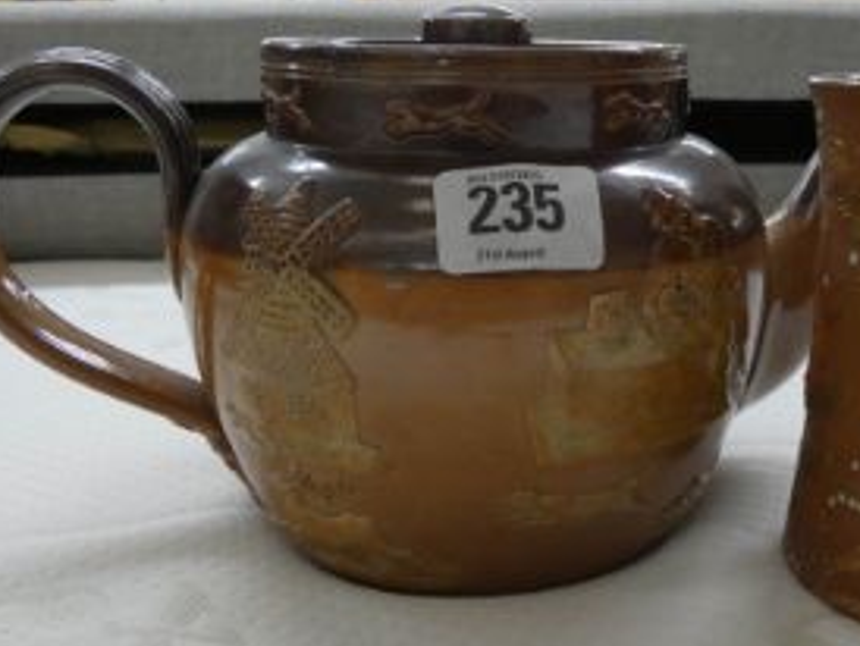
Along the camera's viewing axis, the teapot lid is 368 mm out.
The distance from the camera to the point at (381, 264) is 365 mm.
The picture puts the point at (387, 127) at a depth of 373 mm.
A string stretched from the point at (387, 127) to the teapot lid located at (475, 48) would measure 26 mm.
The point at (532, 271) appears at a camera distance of 367 mm.
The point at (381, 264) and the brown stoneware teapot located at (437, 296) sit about 14 mm from each other.
